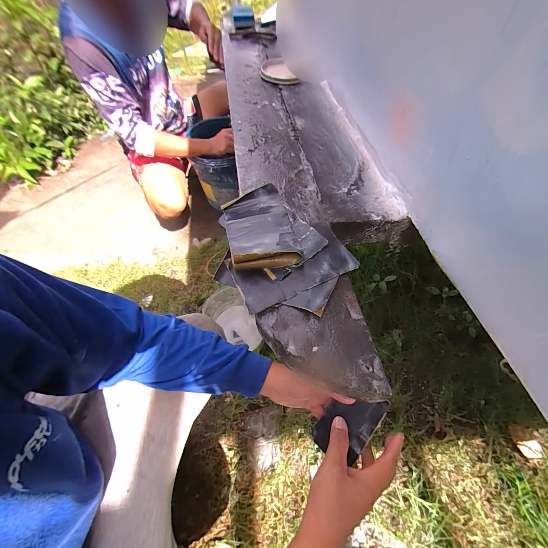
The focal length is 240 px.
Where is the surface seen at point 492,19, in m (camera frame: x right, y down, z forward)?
(0.430, -0.502, 0.480)

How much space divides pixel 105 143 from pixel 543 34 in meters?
2.25

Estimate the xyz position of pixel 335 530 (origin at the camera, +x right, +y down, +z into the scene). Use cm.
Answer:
(6.7, 28.1, 26.7)

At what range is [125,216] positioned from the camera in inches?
49.42

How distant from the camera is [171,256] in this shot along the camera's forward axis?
3.674 feet

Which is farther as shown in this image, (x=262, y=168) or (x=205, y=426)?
(x=205, y=426)

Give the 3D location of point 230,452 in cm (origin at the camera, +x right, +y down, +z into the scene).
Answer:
(-11.6, 47.8, 65.1)

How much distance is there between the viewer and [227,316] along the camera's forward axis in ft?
2.74

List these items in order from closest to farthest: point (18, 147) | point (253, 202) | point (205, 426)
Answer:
1. point (253, 202)
2. point (205, 426)
3. point (18, 147)

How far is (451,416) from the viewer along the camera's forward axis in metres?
0.68

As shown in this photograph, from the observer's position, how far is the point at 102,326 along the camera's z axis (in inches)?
12.35

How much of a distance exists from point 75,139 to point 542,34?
2.44m

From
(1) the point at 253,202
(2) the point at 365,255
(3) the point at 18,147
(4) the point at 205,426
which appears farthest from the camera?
(3) the point at 18,147

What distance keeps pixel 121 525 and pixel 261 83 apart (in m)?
0.73

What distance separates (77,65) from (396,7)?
881 mm

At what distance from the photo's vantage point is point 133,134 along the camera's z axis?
32.85 inches

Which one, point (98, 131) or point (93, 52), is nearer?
point (93, 52)

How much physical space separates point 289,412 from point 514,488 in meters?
0.54

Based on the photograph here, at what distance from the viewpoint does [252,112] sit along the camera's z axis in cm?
40.7

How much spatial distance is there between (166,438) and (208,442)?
0.37 metres

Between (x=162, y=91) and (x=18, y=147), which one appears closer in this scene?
(x=162, y=91)

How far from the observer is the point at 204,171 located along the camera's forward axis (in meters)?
1.01

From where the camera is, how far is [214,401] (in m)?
0.73
